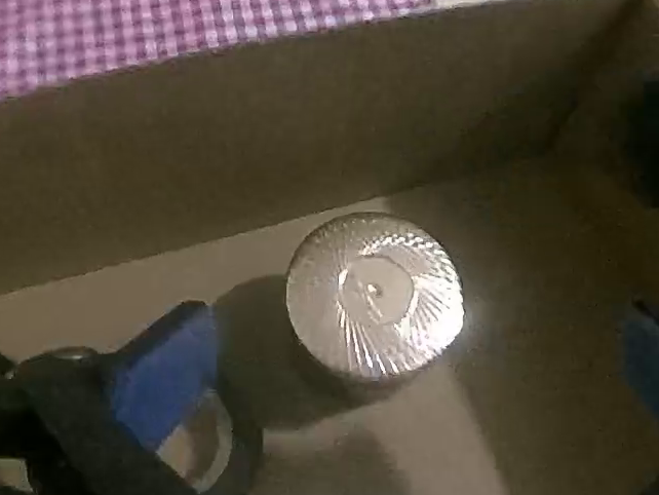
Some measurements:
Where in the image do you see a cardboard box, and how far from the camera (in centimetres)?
column 127, row 175, 23 cm
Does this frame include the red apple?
no
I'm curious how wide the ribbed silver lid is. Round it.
6 cm, roughly.
